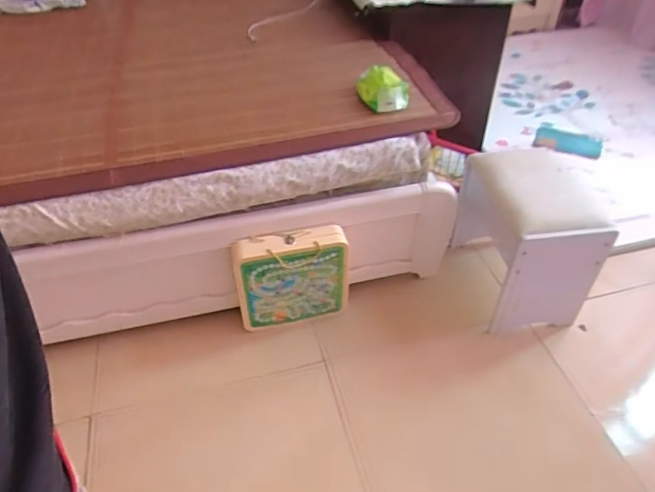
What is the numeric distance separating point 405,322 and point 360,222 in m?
0.351

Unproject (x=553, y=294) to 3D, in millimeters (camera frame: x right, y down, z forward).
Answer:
(626, 134, 1352)

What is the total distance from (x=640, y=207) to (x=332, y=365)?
1.314 meters

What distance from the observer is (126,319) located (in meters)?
1.378

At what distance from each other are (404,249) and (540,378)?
1.720 feet

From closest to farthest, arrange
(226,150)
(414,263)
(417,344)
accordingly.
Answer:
(226,150) → (417,344) → (414,263)

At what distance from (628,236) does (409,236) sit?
82.2 cm

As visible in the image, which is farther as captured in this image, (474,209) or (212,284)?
(474,209)

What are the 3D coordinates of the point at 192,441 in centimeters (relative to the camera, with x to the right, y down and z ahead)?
(-33.4, 48.3, 120.8)

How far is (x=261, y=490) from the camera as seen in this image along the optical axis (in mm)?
1126

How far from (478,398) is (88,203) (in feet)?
3.584

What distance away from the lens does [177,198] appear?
1202 mm

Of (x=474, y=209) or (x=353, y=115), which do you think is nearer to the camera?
(x=353, y=115)

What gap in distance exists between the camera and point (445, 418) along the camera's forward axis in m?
1.248

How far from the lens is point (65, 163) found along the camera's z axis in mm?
1257

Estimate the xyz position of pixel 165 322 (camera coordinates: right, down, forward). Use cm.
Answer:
(-47.7, 22.5, 143.3)

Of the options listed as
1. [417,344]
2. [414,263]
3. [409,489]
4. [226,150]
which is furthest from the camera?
[414,263]

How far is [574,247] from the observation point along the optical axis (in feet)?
3.978

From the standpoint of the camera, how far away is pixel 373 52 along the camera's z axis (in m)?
1.844

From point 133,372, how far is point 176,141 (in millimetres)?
630

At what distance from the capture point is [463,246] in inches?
69.07

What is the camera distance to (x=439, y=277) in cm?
160.6

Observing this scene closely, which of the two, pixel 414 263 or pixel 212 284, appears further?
pixel 414 263
